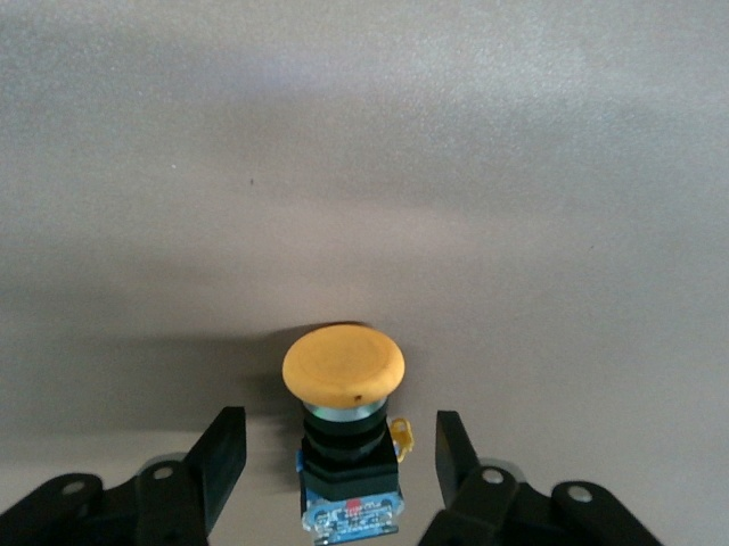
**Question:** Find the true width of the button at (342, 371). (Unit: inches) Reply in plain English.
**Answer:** The button at (342, 371) has a width of 1.5 inches.

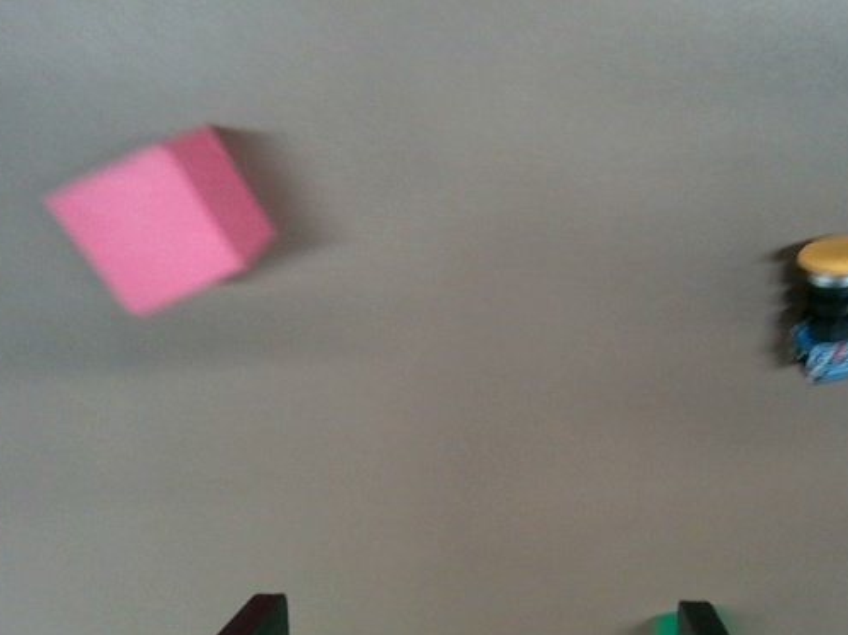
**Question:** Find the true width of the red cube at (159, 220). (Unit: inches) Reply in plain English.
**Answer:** The red cube at (159, 220) has a width of 3.2 inches.

